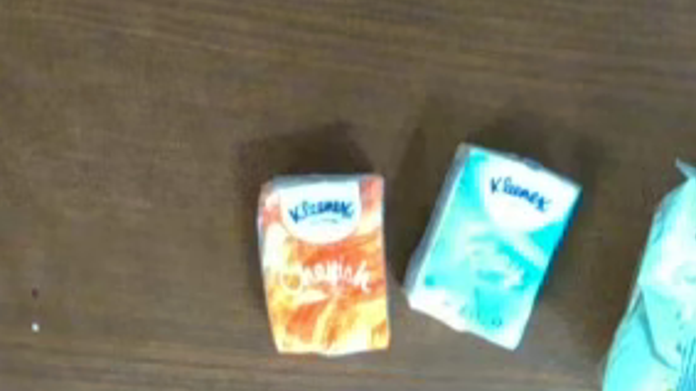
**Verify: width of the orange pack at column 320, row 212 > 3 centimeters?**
yes

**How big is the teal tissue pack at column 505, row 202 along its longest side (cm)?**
7.8 centimeters

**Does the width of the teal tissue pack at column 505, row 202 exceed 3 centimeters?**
yes

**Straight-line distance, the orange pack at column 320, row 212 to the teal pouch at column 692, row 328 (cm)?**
15.9 centimeters

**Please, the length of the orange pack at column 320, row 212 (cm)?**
7.7 centimeters

